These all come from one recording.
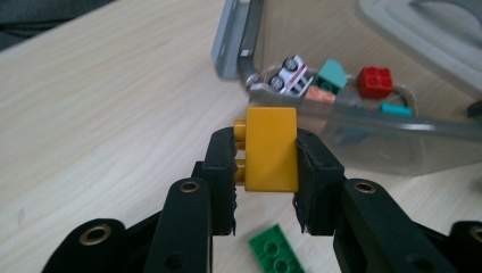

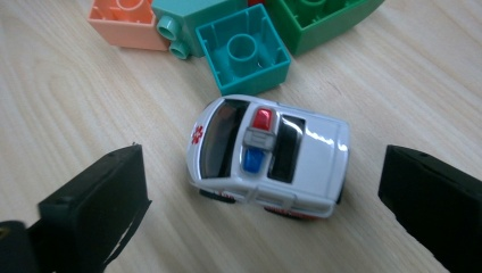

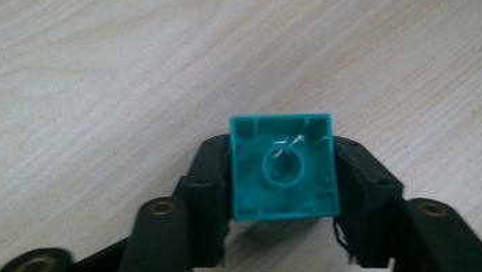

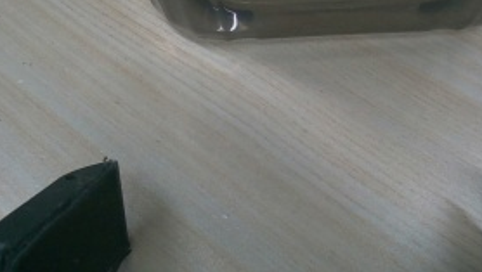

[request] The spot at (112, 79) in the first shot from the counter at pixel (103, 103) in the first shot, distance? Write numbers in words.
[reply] three centimetres
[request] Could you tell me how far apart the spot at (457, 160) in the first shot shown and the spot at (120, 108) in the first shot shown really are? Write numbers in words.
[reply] thirty-four centimetres
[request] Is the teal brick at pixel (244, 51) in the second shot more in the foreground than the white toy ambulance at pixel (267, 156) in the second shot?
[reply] no
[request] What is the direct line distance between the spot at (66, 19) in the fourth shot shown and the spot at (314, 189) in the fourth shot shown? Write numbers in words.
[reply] eleven centimetres
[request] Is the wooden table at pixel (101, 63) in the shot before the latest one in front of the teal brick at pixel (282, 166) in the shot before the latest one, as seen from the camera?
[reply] no
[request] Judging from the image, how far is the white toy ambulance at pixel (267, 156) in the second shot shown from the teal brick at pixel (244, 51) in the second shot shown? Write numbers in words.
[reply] six centimetres
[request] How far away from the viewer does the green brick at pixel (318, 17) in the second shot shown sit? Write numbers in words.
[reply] eleven centimetres
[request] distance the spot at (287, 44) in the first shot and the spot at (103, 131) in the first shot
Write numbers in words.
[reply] twenty-six centimetres
